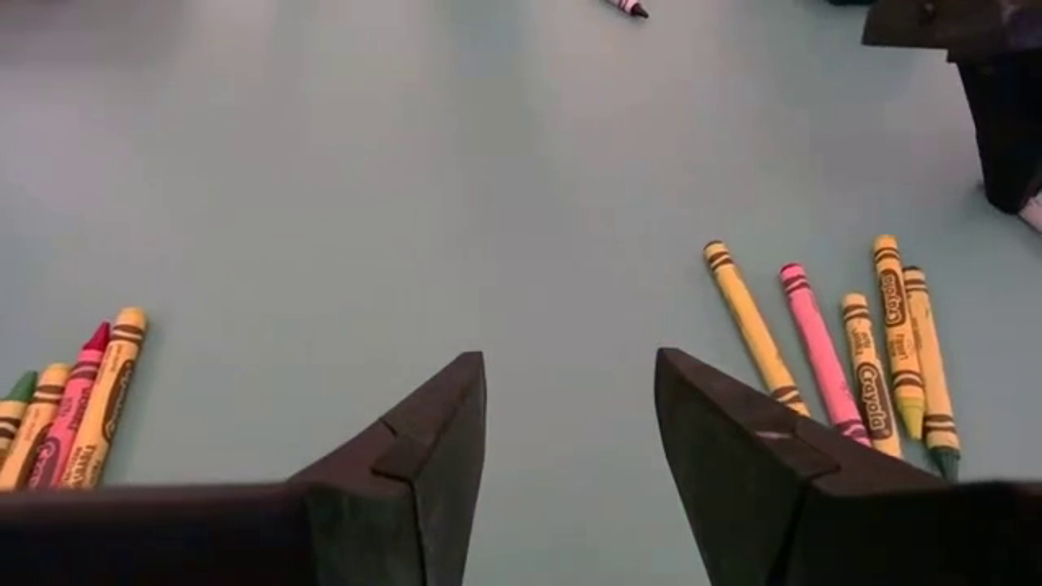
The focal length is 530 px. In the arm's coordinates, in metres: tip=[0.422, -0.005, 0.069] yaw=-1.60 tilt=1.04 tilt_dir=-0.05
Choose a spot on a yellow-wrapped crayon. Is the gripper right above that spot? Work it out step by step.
Yellow-wrapped crayon: pixel (906, 373)
Spot straight below the gripper: (543, 491)
Error right in the picture ≈ 0.131 m
Error up in the picture ≈ 0.041 m
Picture right, in the arm's axes = (cos(yaw), sin(yaw)) = (cos(-1.60), sin(-1.60)) = (-0.029, -1.000)
Picture up, in the arm's axes = (-sin(yaw), cos(yaw)) = (1.000, -0.029)
Move = error right * picture right + error up * picture up = 0.131 * (-0.029, -1.000) + 0.041 * (1.000, -0.029) = (0.037, -0.132) m
New position = tip + move = (0.422, -0.005) + (0.037, -0.132) = (0.459, -0.137) m
Distance to move = sqrt(0.037^2 + (-0.132)^2) = 0.137 m
Lined up (within 0.02 m)? 0.137 >= 0.02, so no
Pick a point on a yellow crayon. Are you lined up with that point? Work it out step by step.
Yellow crayon: pixel (761, 344)
Spot straight below the gripper: (543, 491)
Error right in the picture ≈ 0.081 m
Error up in the picture ≈ 0.050 m
Picture right, in the arm's axes = (cos(yaw), sin(yaw)) = (cos(-1.60), sin(-1.60)) = (-0.029, -1.000)
Picture up, in the arm's axes = (-sin(yaw), cos(yaw)) = (1.000, -0.029)
Move = error right * picture right + error up * picture up = 0.081 * (-0.029, -1.000) + 0.050 * (1.000, -0.029) = (0.048, -0.082) m
New position = tip + move = (0.422, -0.005) + (0.048, -0.082) = (0.470, -0.087) m
Distance to move = sqrt(0.048^2 + (-0.082)^2) = 0.095 m
Lined up (within 0.02 m)? 0.095 >= 0.02, so no
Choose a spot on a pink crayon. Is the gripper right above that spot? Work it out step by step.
Pink crayon: pixel (826, 365)
Spot straight below the gripper: (543, 491)
Error right in the picture ≈ 0.103 m
Error up in the picture ≈ 0.043 m
Picture right, in the arm's axes = (cos(yaw), sin(yaw)) = (cos(-1.60), sin(-1.60)) = (-0.029, -1.000)
Picture up, in the arm's axes = (-sin(yaw), cos(yaw)) = (1.000, -0.029)
Move = error right * picture right + error up * picture up = 0.103 * (-0.029, -1.000) + 0.043 * (1.000, -0.029) = (0.040, -0.104) m
New position = tip + move = (0.422, -0.005) + (0.040, -0.104) = (0.462, -0.109) m
Distance to move = sqrt(0.040^2 + (-0.104)^2) = 0.111 m
Lined up (within 0.02 m)? 0.111 >= 0.02, so no
